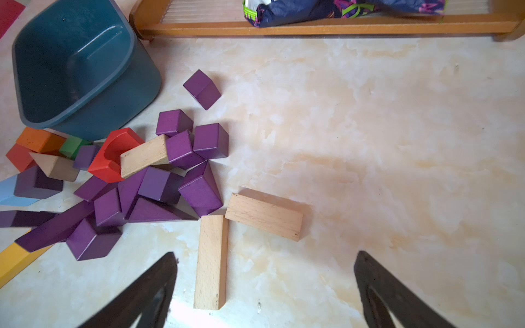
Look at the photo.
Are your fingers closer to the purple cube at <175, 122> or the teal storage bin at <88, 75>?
The purple cube
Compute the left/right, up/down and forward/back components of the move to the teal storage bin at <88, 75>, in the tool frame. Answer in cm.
31.4 cm left, 6.5 cm up, 28.7 cm forward
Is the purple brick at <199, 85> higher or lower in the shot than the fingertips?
Higher
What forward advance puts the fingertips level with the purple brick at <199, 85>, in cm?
17.8 cm
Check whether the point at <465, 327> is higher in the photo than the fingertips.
No
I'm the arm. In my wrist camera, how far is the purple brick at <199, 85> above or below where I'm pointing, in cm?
6.1 cm up
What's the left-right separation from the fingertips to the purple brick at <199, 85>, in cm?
8.1 cm left
